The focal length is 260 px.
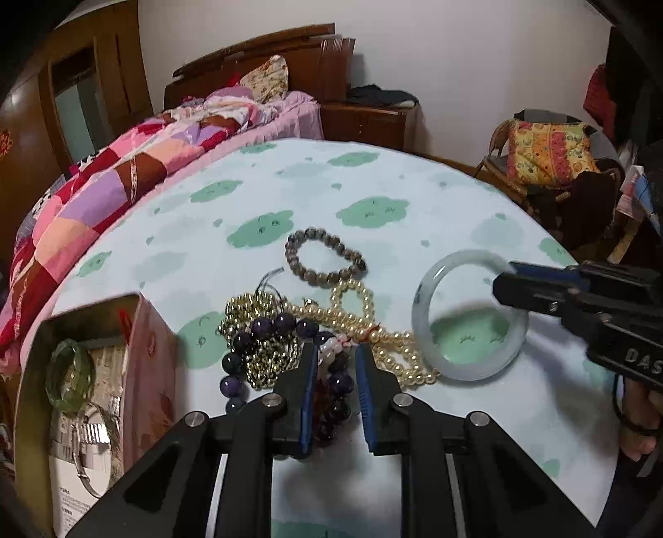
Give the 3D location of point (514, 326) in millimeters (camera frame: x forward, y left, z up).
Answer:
(116, -101, -23)

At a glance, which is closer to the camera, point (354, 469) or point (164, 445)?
point (164, 445)

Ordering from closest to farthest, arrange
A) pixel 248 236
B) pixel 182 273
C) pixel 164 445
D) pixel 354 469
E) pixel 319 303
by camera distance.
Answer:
1. pixel 164 445
2. pixel 354 469
3. pixel 319 303
4. pixel 182 273
5. pixel 248 236

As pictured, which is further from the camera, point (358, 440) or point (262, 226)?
point (262, 226)

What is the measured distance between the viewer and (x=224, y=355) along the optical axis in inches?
5.34

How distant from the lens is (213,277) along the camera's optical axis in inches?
7.62

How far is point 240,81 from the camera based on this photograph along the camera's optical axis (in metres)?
1.27

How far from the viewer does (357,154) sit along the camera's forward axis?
317 mm

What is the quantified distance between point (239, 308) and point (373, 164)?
243mm

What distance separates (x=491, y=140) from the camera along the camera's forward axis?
845mm

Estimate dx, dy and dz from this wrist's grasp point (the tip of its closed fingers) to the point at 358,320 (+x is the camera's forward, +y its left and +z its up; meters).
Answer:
(0.027, -0.015, 0.013)

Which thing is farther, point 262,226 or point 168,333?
point 262,226

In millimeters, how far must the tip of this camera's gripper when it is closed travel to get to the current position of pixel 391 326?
47

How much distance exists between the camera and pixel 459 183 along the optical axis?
10.26 inches

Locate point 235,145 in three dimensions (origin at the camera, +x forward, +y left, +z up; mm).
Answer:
(916, 421, 601)

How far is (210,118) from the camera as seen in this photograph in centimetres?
94.1

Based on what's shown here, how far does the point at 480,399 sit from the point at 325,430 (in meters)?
0.09

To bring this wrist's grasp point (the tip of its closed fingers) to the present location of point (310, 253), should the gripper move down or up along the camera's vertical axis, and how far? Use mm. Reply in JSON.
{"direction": "up", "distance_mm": 60}

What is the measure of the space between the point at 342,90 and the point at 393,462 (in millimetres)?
1742

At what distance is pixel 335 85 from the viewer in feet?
4.07

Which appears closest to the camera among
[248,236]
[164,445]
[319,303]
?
[164,445]

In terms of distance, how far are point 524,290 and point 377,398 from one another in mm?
92

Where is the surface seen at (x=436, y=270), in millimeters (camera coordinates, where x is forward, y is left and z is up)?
(126, -54, 8)

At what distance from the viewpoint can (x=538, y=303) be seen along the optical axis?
0.316ft

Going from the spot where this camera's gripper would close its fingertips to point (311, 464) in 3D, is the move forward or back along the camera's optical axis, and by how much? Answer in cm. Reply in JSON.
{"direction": "back", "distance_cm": 2.4}

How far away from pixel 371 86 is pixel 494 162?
1081 mm

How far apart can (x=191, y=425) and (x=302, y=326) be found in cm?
8.9
